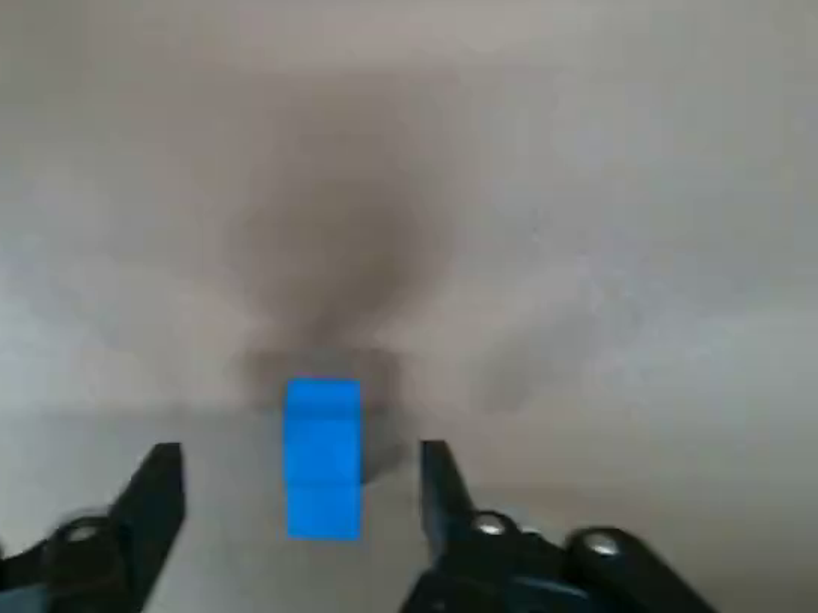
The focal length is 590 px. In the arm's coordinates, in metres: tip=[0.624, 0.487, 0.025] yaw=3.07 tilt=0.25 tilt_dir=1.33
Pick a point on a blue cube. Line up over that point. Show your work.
Blue cube: at (324, 455)
Where the gripper would land: (305, 458)
Offset right in the image: about 0.007 m
Offset up in the image: about 0.014 m
Image right, in the arm's axes = (cos(yaw), sin(yaw)) = (cos(3.07), sin(3.07)) = (-0.997, 0.072)
Image up, in the arm's axes = (-sin(yaw), cos(yaw)) = (-0.072, -0.997)
Move = offset right * image right + offset up * image up = 0.007 * (-0.997, 0.072) + 0.014 * (-0.072, -0.997) = (-0.008, -0.013) m
Goal = tip + move = (0.624, 0.487) + (-0.008, -0.013) = (0.616, 0.474) m
Length of the move = sqrt((-0.008)^2 + (-0.013)^2) = 0.015 m
Already lined up (within 0.02 m)? 0.015 < 0.02, so yes
